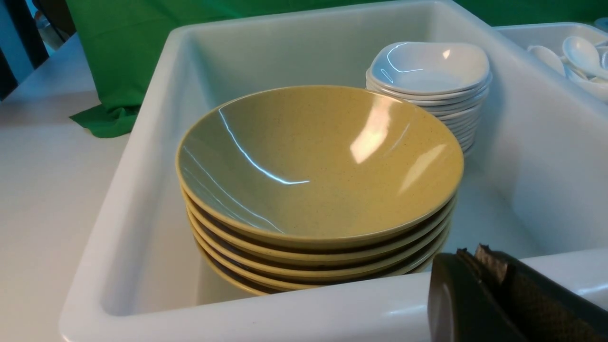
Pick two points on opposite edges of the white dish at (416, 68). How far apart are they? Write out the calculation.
Actual size ≈ 12.7 cm
Edges: (371, 67), (489, 69)
Size in pixels = √((489 − 371)² + (69 − 67)²) = 118 px
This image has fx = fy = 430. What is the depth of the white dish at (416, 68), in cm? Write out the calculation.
Distance = focal length × actual size / size in pixels = 430 × 12.7 / 118 = 46.3 cm
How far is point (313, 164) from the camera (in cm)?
43.3
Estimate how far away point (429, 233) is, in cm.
30.1
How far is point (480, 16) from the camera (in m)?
0.684
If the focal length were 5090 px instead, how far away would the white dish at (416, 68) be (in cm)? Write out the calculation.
Distance = focal length × actual size / size in pixels = 5090 × 12.7 / 118 = 547.8 cm
